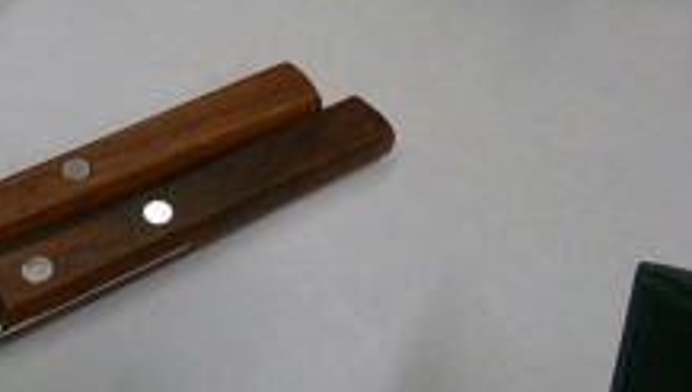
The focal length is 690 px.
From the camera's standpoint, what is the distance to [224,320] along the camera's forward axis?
5.33 inches

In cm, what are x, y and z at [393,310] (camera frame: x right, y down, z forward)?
(0.9, 2.4, 14.7)

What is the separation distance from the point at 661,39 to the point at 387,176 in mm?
115

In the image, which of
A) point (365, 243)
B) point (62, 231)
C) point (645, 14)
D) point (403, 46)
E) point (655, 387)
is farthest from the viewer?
point (645, 14)

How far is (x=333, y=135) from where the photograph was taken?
16.2 centimetres

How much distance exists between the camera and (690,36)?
240mm

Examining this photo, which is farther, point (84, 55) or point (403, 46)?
point (403, 46)

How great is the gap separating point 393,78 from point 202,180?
0.234 feet

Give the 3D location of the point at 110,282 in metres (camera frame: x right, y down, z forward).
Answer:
(-0.046, 0.017, 0.128)

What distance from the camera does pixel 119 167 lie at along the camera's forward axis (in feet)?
0.464

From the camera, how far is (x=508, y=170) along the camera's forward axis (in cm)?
18.2

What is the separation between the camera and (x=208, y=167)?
14.8cm

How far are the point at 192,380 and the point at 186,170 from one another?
0.155ft

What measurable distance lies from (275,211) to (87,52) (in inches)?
2.70

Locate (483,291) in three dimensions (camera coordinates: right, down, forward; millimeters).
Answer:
(29, 21, 156)

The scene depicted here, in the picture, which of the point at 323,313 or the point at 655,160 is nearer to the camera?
the point at 323,313

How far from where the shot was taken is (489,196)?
175mm

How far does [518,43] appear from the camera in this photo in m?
0.218

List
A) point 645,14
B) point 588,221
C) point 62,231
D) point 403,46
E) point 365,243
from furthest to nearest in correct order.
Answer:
1. point 645,14
2. point 403,46
3. point 588,221
4. point 365,243
5. point 62,231

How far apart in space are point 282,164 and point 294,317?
0.035 meters

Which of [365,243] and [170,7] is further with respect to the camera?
[170,7]

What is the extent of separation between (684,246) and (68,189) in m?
0.142

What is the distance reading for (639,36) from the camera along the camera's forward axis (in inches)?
9.20
